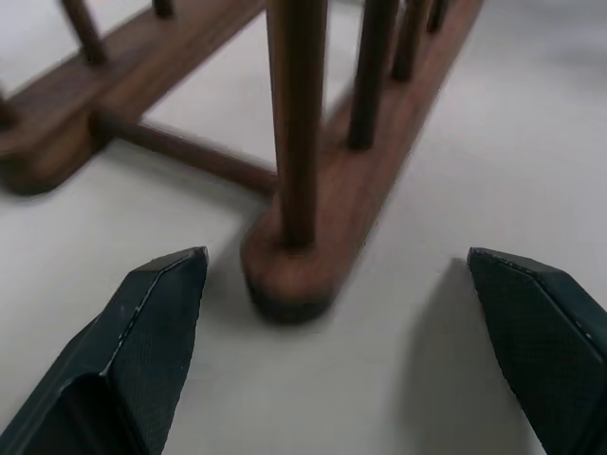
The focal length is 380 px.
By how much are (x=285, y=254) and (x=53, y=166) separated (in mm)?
84

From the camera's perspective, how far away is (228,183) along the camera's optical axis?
11.7 cm

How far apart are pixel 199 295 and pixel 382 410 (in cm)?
5.0

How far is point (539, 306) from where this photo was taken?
0.230 ft

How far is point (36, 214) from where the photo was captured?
110 mm

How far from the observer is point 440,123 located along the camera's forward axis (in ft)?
0.450

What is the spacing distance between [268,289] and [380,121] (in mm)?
62

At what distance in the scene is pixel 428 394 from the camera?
8.2cm

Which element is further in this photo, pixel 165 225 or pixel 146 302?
pixel 165 225

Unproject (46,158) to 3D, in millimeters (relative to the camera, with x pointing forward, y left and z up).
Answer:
(113, 78, 22)

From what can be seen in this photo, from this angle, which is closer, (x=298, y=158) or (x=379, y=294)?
(x=298, y=158)

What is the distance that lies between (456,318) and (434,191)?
42 millimetres

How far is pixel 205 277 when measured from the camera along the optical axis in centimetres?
9.8

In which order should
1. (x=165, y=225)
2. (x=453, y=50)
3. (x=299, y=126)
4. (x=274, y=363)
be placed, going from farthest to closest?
(x=453, y=50)
(x=165, y=225)
(x=274, y=363)
(x=299, y=126)

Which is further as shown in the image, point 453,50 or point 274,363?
point 453,50

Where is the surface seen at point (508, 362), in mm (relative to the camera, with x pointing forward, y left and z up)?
(81, -45, -29)

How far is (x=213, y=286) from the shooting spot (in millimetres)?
96

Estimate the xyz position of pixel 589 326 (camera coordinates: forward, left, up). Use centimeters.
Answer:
(6.1, -4.7, -1.6)

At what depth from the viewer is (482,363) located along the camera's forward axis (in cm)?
8.6

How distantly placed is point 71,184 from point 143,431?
0.085m

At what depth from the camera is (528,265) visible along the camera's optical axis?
79mm

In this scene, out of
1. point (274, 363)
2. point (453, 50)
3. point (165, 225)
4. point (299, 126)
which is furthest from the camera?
point (453, 50)

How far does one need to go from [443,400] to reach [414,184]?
0.065 metres
